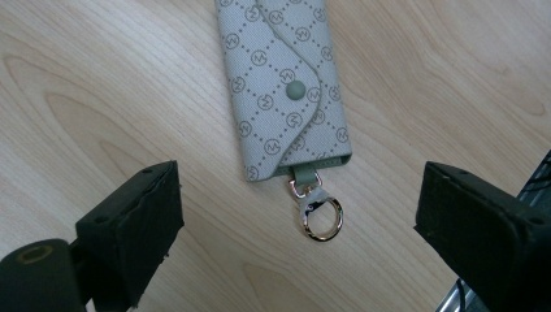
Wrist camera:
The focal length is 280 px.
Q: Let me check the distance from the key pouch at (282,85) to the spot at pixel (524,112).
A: About 18.5 centimetres
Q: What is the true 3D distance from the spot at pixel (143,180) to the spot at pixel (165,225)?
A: About 1.5 centimetres
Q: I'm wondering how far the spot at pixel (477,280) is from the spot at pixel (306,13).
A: About 15.0 centimetres
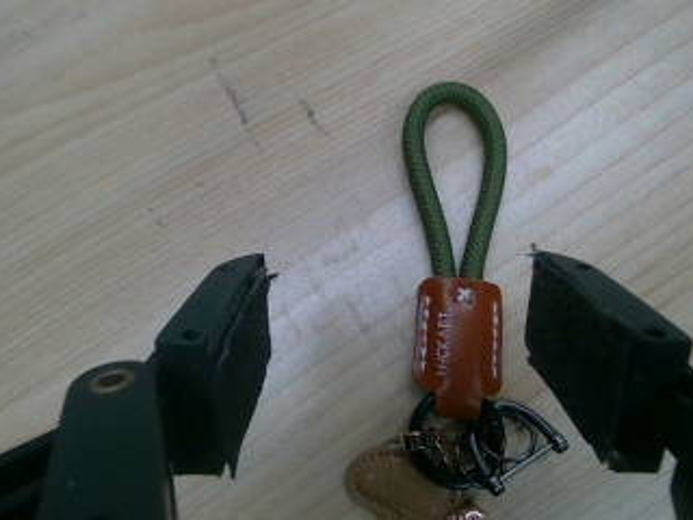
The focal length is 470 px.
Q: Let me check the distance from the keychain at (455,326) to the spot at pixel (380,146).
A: About 6.4 centimetres
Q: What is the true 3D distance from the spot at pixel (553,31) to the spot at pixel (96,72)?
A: About 16.3 centimetres
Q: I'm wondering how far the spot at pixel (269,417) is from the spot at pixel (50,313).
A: About 8.3 centimetres
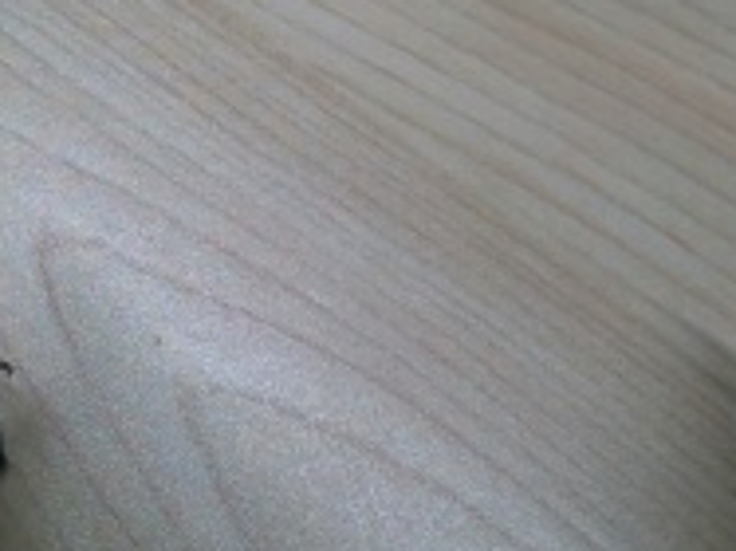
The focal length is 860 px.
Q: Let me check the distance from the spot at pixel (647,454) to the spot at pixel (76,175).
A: About 7.9 centimetres
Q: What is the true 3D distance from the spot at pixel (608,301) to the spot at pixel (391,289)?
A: About 2.7 centimetres
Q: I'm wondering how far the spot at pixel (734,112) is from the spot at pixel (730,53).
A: About 1.1 centimetres
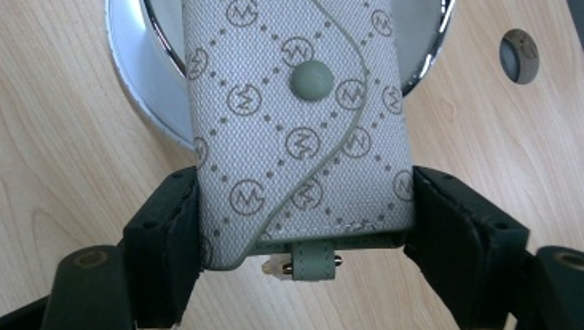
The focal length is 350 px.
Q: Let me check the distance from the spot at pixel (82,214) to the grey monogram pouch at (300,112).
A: About 15.5 centimetres
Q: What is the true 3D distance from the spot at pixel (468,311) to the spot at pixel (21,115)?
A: About 21.1 centimetres
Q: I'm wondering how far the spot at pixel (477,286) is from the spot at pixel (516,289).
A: About 0.7 centimetres
